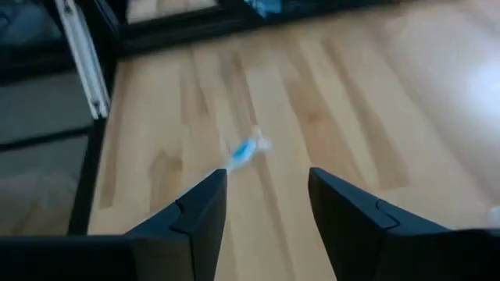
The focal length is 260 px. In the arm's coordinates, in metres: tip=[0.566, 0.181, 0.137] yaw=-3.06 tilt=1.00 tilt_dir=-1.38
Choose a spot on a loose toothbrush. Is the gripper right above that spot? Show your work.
Loose toothbrush: pixel (246, 150)
Spot straight below the gripper: (286, 252)
Gap right in the image ≈ -0.034 m
Gap up in the image ≈ 0.102 m
Image right, in the arm's axes = (cos(yaw), sin(yaw)) = (cos(-3.06), sin(-3.06)) = (-0.997, -0.082)
Image up, in the arm's axes = (-sin(yaw), cos(yaw)) = (0.082, -0.997)
Move = gap right * image right + gap up * image up = -0.034 * (-0.997, -0.082) + 0.102 * (0.082, -0.997) = (0.042, -0.099) m
New position = tip + move = (0.566, 0.181) + (0.042, -0.099) = (0.608, 0.082) m
Length of the move = sqrt(0.042^2 + (-0.099)^2) = 0.108 m
Lined up (within 0.02 m)? 0.108 >= 0.02, so no
